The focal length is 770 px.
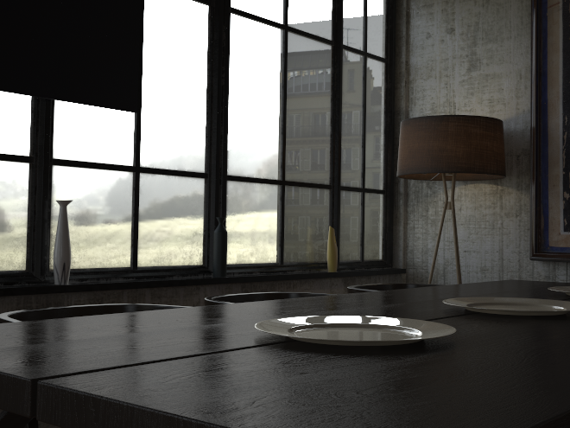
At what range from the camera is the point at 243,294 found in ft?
11.4

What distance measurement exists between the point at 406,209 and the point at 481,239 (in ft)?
2.27

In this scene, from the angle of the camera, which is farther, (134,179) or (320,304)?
(134,179)

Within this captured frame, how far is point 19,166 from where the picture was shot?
12.1ft

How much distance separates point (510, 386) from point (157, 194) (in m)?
3.16

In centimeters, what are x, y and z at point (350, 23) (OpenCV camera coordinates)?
(48, -141, 565)

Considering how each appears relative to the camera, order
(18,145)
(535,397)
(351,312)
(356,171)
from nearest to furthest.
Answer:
(535,397) → (351,312) → (18,145) → (356,171)

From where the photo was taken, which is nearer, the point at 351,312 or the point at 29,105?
the point at 351,312

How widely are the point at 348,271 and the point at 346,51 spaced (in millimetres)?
1623

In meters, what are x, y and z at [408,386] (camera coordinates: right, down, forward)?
(0.22, 0.31, 1.36)

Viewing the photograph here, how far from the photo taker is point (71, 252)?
12.8 ft

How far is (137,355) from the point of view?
1.66 meters

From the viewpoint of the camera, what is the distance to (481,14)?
5636mm

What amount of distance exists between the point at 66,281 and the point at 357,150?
267 centimetres

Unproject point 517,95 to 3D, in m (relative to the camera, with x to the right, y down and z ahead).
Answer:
(1.68, -0.85, 5.43)

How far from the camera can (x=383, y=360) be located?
5.36 ft

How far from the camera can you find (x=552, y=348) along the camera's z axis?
6.02 feet

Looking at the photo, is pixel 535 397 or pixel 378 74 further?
pixel 378 74

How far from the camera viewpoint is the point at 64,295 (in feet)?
12.3

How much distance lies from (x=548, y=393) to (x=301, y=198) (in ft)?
13.0

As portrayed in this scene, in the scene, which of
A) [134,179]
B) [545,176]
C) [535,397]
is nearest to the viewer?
[535,397]

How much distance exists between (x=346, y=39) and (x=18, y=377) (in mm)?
4579

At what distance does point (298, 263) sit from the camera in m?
5.20
